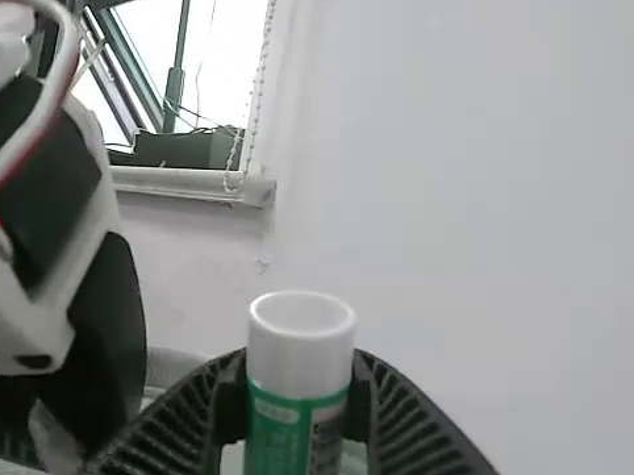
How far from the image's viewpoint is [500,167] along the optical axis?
45.1 centimetres

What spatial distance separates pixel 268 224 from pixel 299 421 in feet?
1.649

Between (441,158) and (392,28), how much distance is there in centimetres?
13.8

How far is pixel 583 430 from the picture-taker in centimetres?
38.3

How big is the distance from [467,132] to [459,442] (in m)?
0.410

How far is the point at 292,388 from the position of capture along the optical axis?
0.111 metres

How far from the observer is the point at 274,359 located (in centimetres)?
11.1

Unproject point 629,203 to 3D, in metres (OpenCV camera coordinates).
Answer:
(0.205, -0.022, 0.386)

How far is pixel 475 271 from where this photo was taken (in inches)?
17.84

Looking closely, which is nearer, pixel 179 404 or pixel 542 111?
pixel 179 404

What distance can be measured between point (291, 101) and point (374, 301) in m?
0.231

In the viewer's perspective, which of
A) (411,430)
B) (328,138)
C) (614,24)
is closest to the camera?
(411,430)

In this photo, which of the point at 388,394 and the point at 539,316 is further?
the point at 539,316

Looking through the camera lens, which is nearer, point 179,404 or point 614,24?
point 179,404

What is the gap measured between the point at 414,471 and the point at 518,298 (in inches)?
14.26

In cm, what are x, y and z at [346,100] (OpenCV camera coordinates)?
(2.8, -13.0, 56.4)

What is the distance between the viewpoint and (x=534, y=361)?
16.22 inches

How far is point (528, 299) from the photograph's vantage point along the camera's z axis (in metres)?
0.422

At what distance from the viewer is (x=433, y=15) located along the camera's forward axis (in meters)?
0.511

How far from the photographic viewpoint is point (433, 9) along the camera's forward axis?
512 millimetres

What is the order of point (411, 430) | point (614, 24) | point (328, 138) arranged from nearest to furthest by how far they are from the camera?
1. point (411, 430)
2. point (614, 24)
3. point (328, 138)

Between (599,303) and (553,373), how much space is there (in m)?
0.057

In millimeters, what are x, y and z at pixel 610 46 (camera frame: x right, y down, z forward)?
(204, -132, 410)
